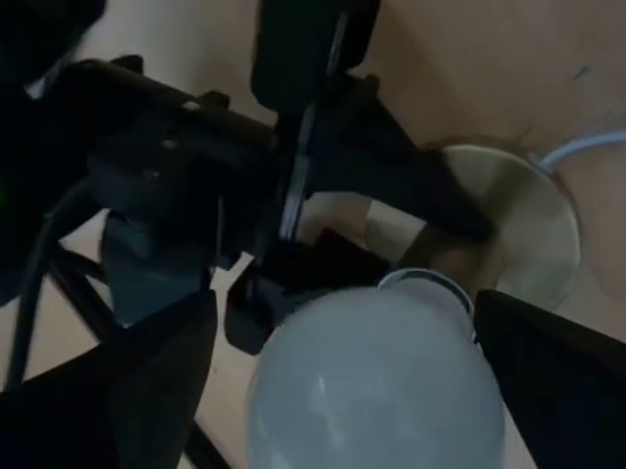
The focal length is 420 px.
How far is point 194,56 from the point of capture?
0.26m

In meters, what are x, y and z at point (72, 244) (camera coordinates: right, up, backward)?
(-0.245, -0.010, -0.424)

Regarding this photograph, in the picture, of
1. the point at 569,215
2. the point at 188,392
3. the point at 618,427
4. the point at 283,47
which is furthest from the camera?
the point at 569,215

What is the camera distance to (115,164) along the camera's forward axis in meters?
0.14

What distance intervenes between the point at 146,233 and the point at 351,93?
0.304 ft

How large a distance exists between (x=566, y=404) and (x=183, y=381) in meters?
0.07

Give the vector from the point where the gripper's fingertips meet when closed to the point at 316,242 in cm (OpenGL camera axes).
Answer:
(-0.7, 1.5, -12.2)

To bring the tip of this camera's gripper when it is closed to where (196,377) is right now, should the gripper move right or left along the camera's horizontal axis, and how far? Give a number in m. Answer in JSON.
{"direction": "left", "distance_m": 0.034}

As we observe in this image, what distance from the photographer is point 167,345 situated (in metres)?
0.08

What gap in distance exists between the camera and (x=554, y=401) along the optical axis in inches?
3.08

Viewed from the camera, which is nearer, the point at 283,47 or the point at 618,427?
the point at 618,427

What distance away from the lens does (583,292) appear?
20.7 centimetres

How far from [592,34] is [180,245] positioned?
184mm

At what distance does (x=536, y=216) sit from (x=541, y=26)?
0.275ft

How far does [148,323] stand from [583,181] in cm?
19.3

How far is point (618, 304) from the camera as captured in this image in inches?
7.90

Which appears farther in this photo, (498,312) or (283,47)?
(283,47)

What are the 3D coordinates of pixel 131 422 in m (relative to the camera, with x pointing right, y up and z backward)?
(-0.029, -0.030, -0.066)

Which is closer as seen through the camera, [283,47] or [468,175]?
[283,47]

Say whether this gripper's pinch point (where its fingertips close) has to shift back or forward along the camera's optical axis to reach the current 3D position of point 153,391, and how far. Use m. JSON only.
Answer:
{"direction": "back", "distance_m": 0.037}

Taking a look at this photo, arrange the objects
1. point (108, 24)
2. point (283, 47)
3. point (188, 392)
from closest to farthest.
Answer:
point (188, 392)
point (283, 47)
point (108, 24)

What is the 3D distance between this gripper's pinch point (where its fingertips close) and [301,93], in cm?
8.3

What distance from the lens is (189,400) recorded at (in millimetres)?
89

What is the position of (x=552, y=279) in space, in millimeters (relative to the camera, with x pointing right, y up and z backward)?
(118, -22, -209)

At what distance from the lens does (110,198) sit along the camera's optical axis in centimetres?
14.8

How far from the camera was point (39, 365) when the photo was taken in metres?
0.60

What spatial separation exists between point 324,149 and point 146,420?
118mm
